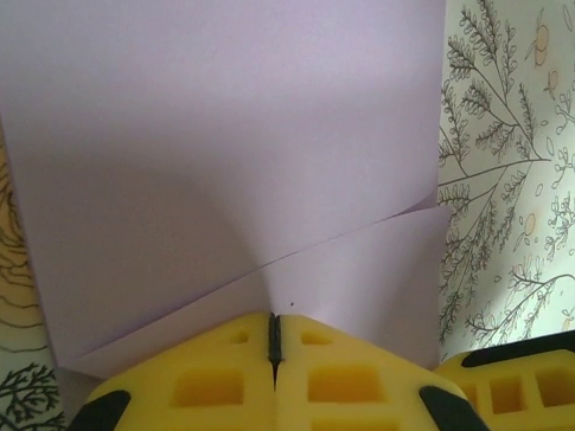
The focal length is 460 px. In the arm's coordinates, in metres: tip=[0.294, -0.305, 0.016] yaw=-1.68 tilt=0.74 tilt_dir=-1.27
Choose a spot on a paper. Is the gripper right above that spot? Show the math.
Paper: pixel (215, 56)
Going straight down, the gripper lands at: (264, 332)
Gap right in the picture ≈ -0.011 m
Gap up in the picture ≈ 0.056 m
Picture right, in the arm's axes = (cos(yaw), sin(yaw)) = (cos(-1.68), sin(-1.68)) = (-0.109, -0.994)
Picture up, in the arm's axes = (-sin(yaw), cos(yaw)) = (0.994, -0.109)
Move = gap right · picture right + gap up · picture up = -0.011 · (-0.109, -0.994) + 0.056 · (0.994, -0.109) = (0.057, 0.005) m
New position = tip + move = (0.294, -0.305) + (0.057, 0.005) = (0.351, -0.300) m
Length of the move = √(0.057² + 0.005²) = 0.057 m
Lined up (within 0.02 m)? 0.057 ≥ 0.02, so no
